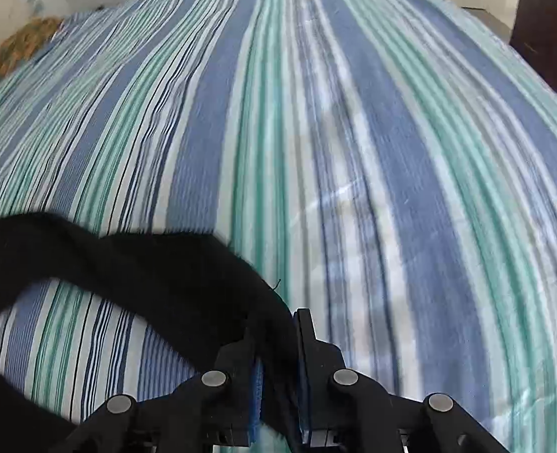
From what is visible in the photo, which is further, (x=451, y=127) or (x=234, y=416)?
(x=451, y=127)

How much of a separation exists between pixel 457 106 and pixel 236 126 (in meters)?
0.263

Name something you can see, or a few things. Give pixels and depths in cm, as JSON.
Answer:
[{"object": "bedsheet", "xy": [373, 145], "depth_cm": 28.3}, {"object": "black pant leg", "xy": [183, 275], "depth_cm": 24.0}]

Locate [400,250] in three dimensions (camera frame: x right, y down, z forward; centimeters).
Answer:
(9.5, 1.8, 22.4)

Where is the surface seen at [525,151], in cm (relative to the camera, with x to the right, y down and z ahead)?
(27.8, -8.8, 25.3)

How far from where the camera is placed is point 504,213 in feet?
0.726

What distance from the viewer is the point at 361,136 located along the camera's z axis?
29.2 centimetres

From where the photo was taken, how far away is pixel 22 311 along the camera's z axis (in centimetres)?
25.1

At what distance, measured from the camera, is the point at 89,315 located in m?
0.233

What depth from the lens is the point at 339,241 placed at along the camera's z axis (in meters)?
0.237

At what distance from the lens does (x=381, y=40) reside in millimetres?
404

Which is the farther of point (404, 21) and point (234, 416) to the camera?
point (404, 21)

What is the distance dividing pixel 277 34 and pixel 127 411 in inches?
21.54

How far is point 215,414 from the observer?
0.217 ft

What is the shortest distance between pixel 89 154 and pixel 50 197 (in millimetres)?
84

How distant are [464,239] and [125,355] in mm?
295

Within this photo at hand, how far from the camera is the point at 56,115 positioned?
480mm

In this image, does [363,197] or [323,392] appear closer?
[323,392]
